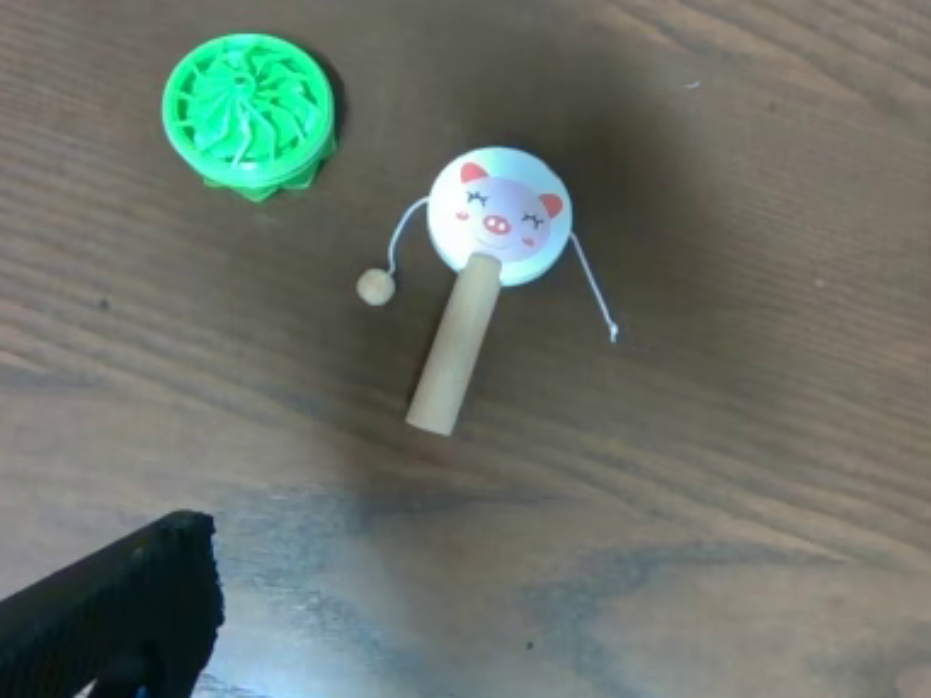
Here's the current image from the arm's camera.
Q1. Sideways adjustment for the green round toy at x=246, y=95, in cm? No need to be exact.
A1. 11cm to the left.

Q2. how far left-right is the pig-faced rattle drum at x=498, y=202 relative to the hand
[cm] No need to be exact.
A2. 3cm to the left.

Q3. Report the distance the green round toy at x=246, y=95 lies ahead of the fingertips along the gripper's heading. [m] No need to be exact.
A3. Around 0.18m.

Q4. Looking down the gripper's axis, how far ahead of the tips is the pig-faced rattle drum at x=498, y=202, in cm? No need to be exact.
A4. Around 19cm.

